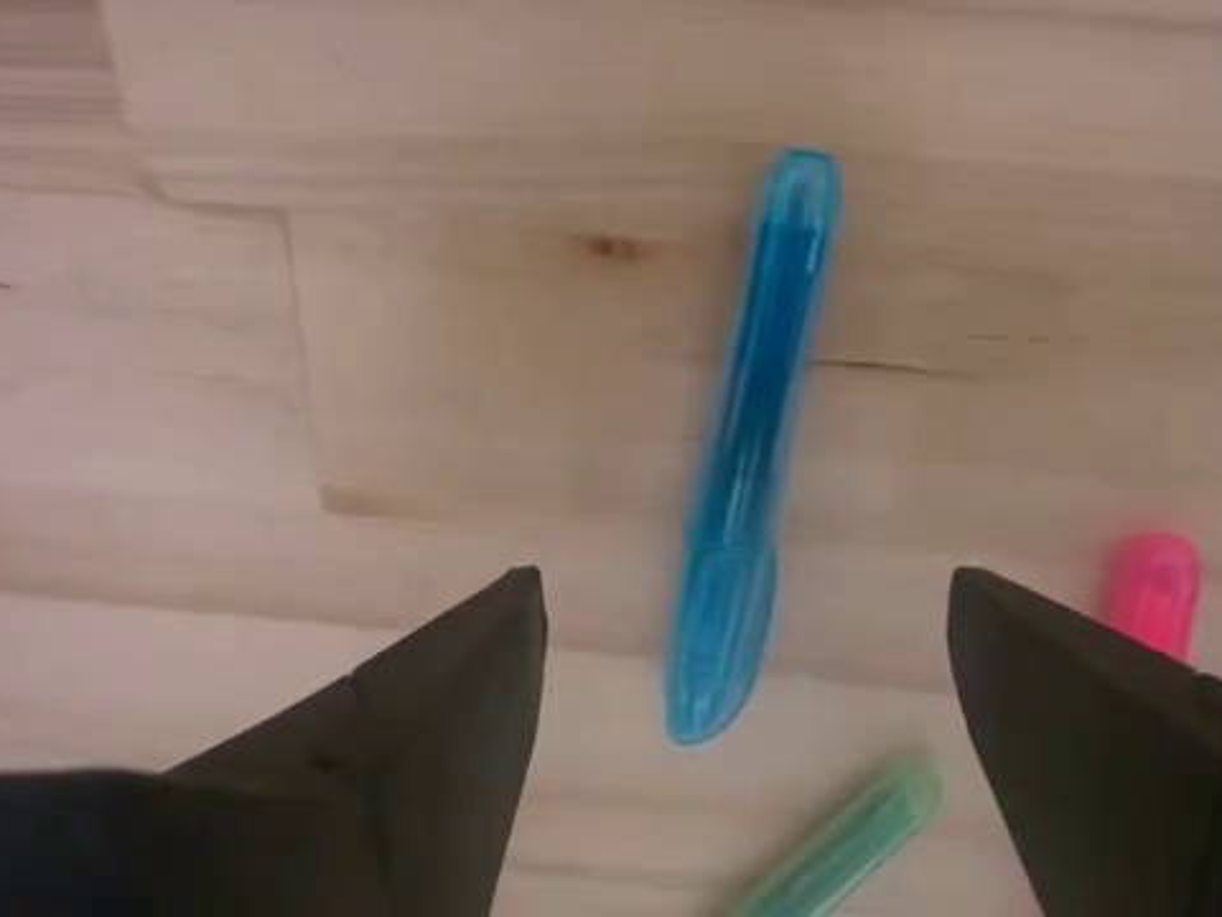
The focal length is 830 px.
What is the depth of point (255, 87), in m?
0.102
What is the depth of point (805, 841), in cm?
14.9
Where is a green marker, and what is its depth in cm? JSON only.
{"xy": [889, 813], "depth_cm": 14.1}
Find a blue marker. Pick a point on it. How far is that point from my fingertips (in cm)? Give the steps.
Where the fingertips would meet: pixel (754, 604), depth: about 10.9 cm
Blue marker: pixel (729, 574), depth: about 11.9 cm
Ahead = object depth - fingertip depth = 11.9 - 10.9 = 1.0 cm
Right of the fingertips: about -0.3 cm
Down from the fingertips: about -0.3 cm
Straight-line distance = sqrt(ahead^2 + right^2 + down^2) = sqrt(1.0^2 + (-0.3)^2 + (-0.3)^2) = 1.1 cm
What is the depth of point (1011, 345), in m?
0.108
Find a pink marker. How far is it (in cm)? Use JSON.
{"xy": [1154, 589], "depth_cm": 11.8}
